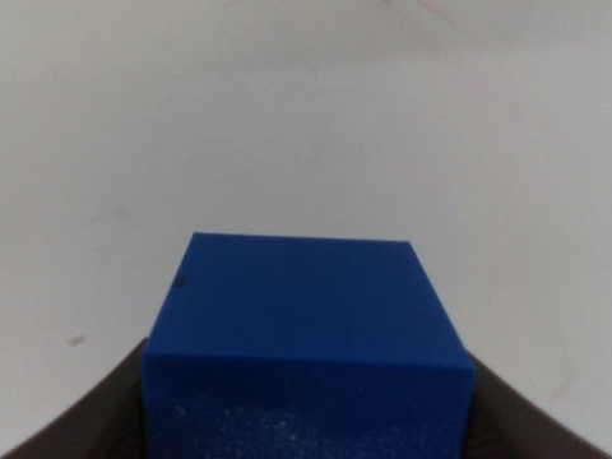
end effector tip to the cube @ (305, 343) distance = 0.025 m
